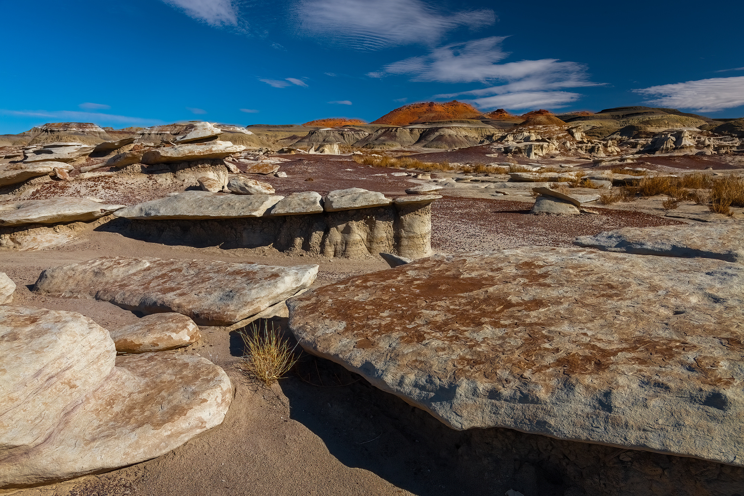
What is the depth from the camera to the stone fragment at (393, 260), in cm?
442.6
